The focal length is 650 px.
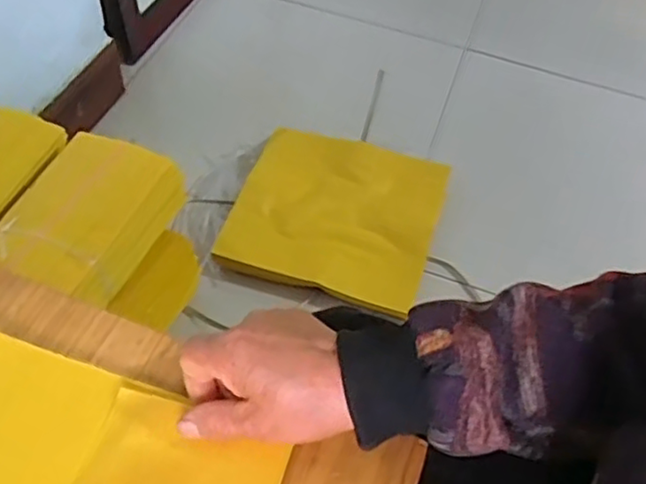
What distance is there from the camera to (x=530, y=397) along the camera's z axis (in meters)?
0.34

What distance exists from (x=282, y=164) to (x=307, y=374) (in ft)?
2.42

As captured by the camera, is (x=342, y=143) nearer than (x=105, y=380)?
No

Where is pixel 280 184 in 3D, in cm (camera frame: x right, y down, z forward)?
(-6.8, -9.2, 102.8)

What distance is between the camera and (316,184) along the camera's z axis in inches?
41.17

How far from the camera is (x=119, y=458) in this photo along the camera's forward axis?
37.2 centimetres

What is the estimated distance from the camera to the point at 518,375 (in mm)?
341

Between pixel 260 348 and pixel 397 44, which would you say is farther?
pixel 397 44

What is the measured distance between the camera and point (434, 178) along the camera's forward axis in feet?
3.53

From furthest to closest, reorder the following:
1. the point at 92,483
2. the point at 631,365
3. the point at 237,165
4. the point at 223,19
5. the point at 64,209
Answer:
the point at 223,19
the point at 237,165
the point at 64,209
the point at 92,483
the point at 631,365

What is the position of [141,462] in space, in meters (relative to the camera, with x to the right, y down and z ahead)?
(-0.102, 0.124, 0.371)

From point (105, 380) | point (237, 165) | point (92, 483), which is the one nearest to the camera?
point (92, 483)

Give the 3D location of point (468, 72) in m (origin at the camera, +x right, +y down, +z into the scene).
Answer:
(0.329, -0.384, 1.438)

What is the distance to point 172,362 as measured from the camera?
42.3 centimetres

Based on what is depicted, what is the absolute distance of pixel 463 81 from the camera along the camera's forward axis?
4.844ft

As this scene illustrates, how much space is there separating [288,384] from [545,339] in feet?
0.45

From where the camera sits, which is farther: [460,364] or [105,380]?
[105,380]

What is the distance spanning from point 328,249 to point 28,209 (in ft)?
1.41

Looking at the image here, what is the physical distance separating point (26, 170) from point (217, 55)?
0.66 m

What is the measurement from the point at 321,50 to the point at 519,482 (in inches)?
48.83

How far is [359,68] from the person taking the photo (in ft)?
4.94

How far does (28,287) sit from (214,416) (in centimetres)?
16.9

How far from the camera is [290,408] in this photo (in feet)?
1.16
